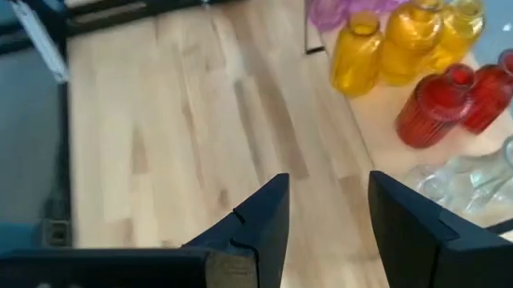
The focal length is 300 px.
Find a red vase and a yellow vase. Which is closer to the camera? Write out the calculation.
Red vase: at (438, 104), depth ≈ 30.3 cm
Yellow vase: at (354, 76), depth ≈ 36.9 cm
Comparison: 30.3 < 36.9
Closer: red vase
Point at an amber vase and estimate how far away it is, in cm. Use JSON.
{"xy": [464, 16], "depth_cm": 34.7}
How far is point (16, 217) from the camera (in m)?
0.512
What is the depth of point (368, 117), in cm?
40.2
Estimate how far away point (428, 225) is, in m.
0.067
